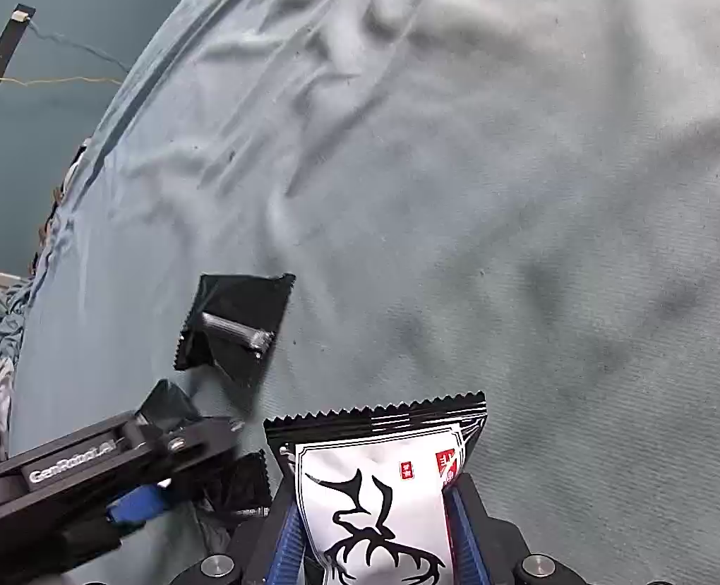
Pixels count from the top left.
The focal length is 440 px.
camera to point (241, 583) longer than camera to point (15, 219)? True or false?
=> False.
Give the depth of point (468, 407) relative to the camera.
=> About 10.2 cm.
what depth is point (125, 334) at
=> About 26.8 cm.
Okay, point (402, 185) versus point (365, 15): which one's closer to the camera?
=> Point (402, 185).
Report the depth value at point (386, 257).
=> About 13.5 cm.
